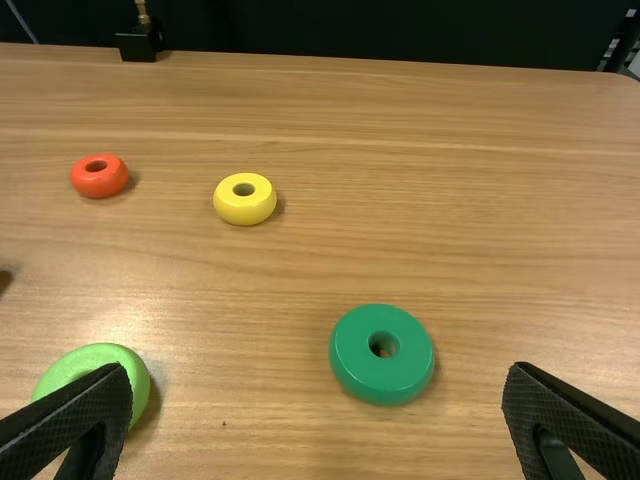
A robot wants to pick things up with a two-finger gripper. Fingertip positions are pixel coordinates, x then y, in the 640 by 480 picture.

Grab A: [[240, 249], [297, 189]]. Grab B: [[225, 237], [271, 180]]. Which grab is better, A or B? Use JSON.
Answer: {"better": "B", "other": "slips"}

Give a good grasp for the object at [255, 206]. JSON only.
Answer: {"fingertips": [[201, 209], [289, 201]]}

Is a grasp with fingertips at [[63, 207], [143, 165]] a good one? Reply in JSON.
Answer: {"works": true}

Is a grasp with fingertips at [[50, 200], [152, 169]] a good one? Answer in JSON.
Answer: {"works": true}

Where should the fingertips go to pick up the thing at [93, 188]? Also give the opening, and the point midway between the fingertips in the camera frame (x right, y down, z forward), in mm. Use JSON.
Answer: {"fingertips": [[61, 195], [142, 171]], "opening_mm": 65, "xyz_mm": [-177, -50, 324]}

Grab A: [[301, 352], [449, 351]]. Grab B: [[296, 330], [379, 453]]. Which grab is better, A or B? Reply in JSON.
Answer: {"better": "A", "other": "slips"}

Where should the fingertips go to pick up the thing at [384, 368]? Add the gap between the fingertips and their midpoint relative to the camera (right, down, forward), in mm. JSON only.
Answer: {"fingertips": [[313, 336], [448, 386]], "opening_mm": 79, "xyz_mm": [37, 67, 220]}

